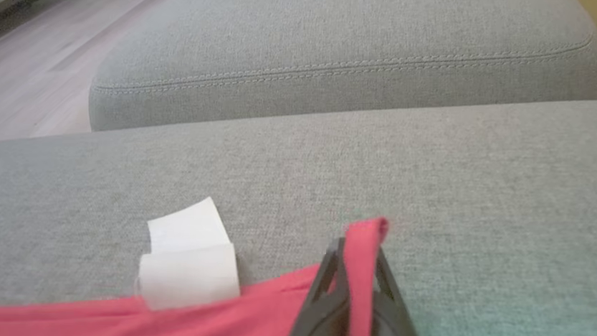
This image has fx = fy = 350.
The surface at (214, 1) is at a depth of 449mm.
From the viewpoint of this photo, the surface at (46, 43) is 1891mm away.
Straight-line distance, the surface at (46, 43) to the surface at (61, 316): 2183mm.
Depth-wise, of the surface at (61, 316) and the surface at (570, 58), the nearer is the surface at (61, 316).
